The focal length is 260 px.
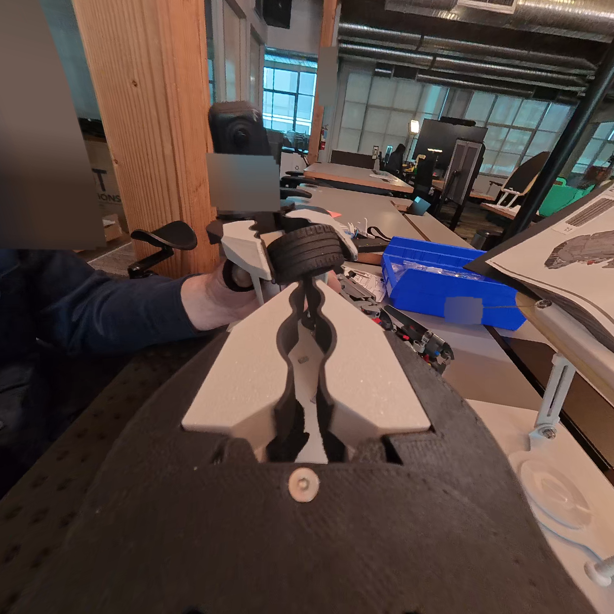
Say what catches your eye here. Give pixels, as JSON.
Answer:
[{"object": "axle", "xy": [309, 307]}]

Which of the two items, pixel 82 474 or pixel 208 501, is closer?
pixel 208 501

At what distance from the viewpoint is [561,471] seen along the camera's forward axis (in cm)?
29.5

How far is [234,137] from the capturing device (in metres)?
0.22

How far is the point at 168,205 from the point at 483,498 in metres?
0.74

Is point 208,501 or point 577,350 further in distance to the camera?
point 577,350

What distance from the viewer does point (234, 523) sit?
0.04 m

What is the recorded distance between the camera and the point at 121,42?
0.47 metres

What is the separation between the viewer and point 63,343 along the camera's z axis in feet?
1.15

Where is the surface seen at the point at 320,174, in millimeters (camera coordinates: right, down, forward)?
(90, -893, 1740)

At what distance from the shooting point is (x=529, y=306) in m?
0.27

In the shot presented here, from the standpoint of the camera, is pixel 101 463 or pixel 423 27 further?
pixel 423 27

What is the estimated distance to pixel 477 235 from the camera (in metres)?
3.04

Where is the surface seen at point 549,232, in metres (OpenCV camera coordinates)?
(0.322, -0.100, 0.342)

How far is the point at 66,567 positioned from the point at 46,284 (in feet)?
1.31

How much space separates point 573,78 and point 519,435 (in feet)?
24.77

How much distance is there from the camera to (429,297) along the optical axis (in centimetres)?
53.1

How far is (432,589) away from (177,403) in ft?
0.21
